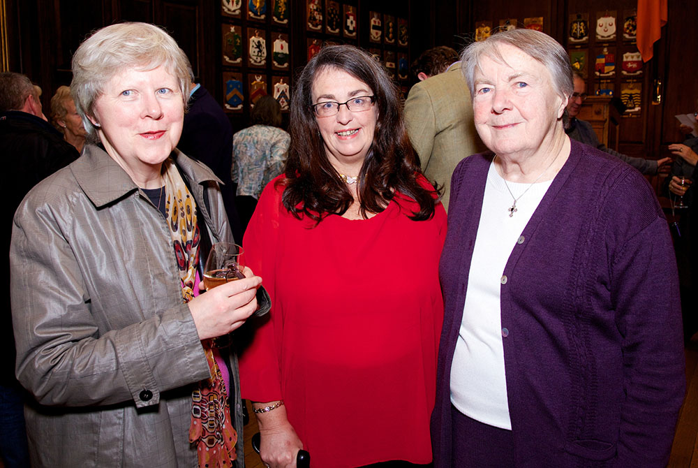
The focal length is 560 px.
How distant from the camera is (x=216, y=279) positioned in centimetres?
139

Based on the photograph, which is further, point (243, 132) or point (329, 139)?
point (243, 132)

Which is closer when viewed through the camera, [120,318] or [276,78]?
[120,318]

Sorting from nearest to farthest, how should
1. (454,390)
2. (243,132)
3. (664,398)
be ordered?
(664,398) → (454,390) → (243,132)

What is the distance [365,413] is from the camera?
5.57ft

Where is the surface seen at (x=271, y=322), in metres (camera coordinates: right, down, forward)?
(-0.25, 0.28, 1.77)

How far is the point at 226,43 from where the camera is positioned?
625cm

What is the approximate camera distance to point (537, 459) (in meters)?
1.47

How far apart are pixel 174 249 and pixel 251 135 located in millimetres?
3687

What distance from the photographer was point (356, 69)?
5.92 ft

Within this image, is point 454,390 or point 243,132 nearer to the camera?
point 454,390

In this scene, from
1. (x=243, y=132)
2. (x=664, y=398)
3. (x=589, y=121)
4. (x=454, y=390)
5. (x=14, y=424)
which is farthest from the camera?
(x=589, y=121)

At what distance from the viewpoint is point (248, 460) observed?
3.11 metres

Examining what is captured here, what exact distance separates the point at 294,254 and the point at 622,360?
952 mm

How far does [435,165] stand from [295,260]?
1.36 m

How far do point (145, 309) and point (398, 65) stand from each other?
8.09m

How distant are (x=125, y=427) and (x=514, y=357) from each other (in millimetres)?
999

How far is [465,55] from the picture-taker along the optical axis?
1.67 metres

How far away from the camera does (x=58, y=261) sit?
127cm

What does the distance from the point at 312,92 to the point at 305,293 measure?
0.67 metres

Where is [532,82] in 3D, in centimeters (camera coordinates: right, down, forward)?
(49, -40, 148)

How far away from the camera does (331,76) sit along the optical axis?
1815 mm

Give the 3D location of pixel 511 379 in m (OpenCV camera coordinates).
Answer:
(0.43, 0.39, 1.47)
